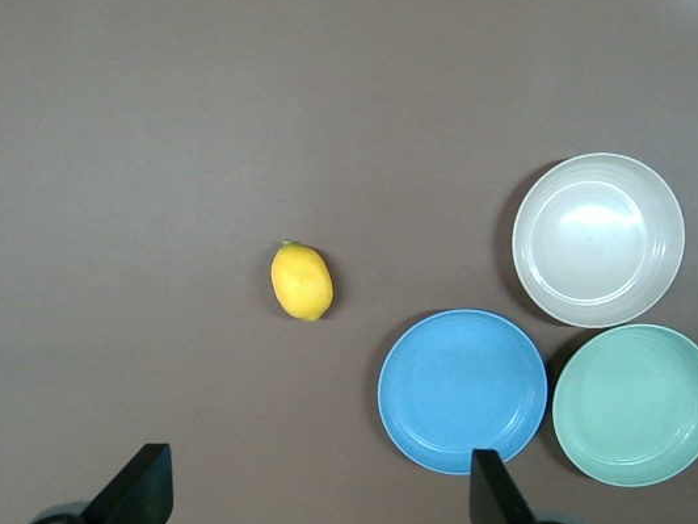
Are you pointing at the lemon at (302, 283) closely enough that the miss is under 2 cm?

No.

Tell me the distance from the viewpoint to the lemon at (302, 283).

54.4 cm.

